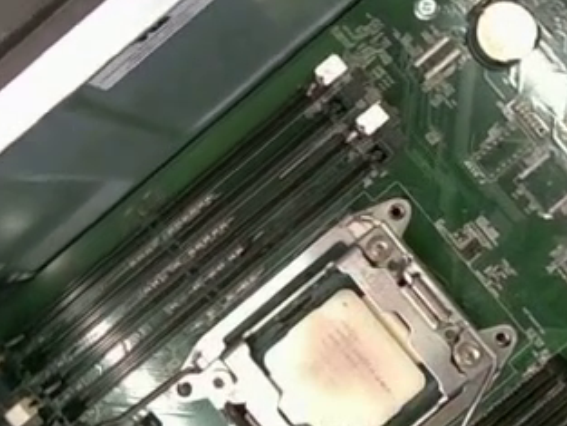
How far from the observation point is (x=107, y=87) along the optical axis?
144mm

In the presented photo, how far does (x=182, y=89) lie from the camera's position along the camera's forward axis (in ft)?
0.609

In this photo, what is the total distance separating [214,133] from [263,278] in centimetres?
5.2

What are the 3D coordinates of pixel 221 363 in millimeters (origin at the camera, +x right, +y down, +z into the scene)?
(-20, 50, 243)

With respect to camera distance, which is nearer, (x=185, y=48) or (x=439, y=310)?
(x=185, y=48)

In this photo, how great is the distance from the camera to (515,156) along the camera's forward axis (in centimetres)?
24.1

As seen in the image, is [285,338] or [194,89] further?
[285,338]

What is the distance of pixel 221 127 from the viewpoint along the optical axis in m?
0.244

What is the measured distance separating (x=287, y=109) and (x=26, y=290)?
0.109m

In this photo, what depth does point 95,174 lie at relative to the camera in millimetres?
200

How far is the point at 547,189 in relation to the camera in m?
0.241

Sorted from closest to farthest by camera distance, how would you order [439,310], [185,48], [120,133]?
1. [185,48]
2. [120,133]
3. [439,310]

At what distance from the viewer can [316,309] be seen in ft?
0.780

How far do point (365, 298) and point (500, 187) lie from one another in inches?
2.34

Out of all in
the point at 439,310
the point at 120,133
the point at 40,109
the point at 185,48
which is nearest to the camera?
the point at 40,109

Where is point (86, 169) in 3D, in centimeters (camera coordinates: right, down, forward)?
(-5.1, -1.1, 18.8)

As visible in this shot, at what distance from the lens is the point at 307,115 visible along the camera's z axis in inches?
9.50

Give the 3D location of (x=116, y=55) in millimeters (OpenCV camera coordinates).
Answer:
(-23, -21, 97)

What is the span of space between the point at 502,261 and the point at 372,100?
0.230 feet

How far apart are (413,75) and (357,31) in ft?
0.079

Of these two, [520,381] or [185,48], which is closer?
[185,48]

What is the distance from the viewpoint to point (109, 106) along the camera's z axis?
15.3 cm
